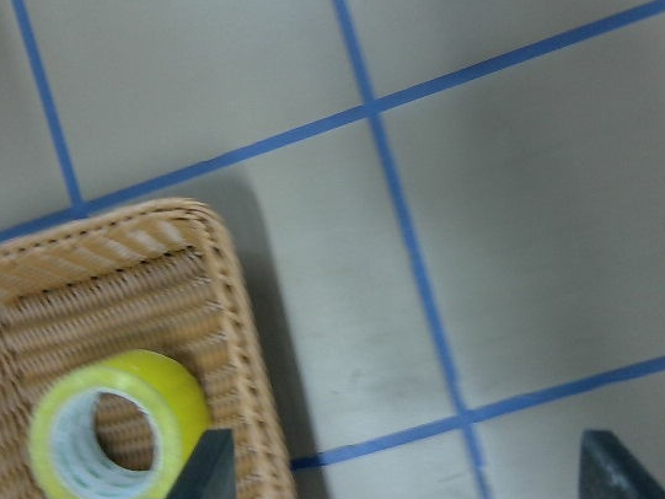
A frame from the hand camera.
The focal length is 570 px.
Q1. Is the surface at x=504, y=438 less than 20 cm from the camera? (Y/N)
A1. N

Q2. What's the camera depth reading for the surface at x=305, y=138?
A2. 43.6 cm from the camera.

Q3. What's the camera's distance to the surface at x=30, y=114?
A3. Roughly 46.5 cm.

Q4. Find the distance between the surface at x=642, y=135 and the camera.
A4. Close to 40.3 cm.

